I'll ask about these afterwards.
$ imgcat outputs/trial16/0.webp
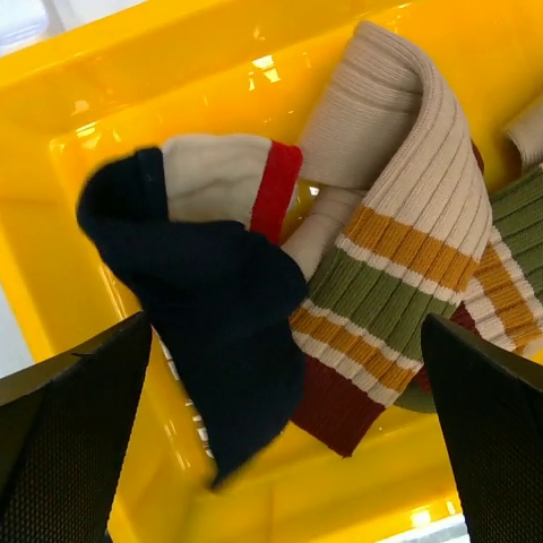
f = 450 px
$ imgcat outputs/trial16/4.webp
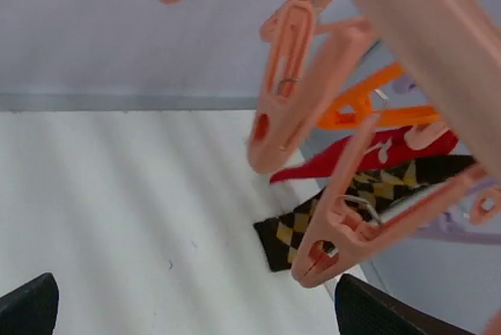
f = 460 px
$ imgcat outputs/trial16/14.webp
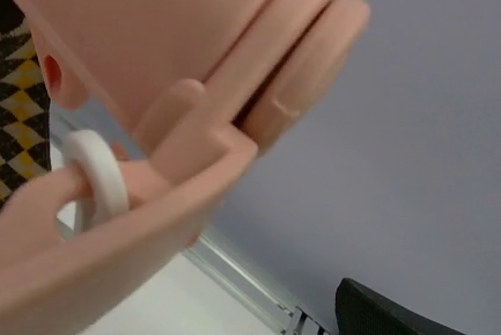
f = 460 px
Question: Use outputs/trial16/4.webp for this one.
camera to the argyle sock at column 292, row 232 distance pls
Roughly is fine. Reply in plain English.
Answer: Approximately 21 inches.

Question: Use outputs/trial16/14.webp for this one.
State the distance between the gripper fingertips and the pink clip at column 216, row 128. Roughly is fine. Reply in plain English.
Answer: About 3 inches straight-line.

